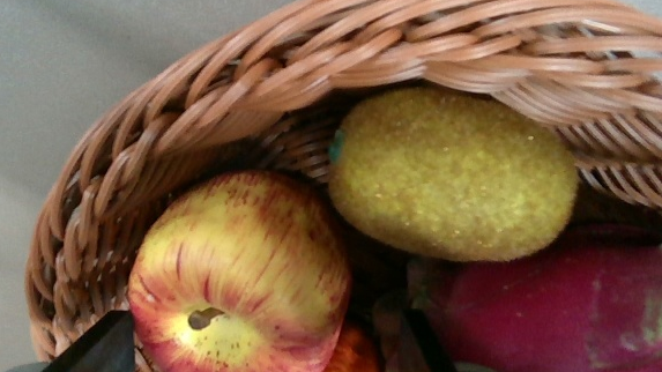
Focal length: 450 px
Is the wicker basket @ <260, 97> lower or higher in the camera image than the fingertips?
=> Higher
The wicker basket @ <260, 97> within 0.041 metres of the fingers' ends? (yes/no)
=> No
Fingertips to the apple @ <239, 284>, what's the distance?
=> Approximately 56 millimetres
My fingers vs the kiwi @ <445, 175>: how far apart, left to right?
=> Right: 45 millimetres
